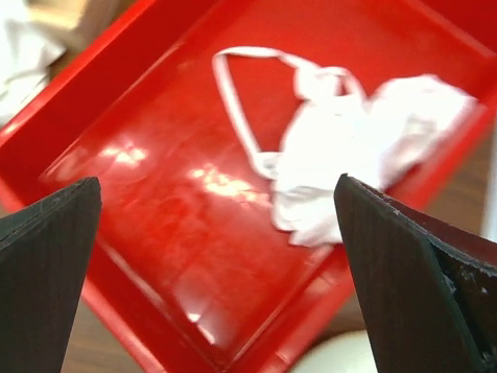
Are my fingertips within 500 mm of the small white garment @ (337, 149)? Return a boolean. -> True
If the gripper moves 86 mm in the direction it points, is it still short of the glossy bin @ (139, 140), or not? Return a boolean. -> True
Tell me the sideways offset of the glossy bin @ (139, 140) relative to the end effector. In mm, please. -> Left: 79 mm
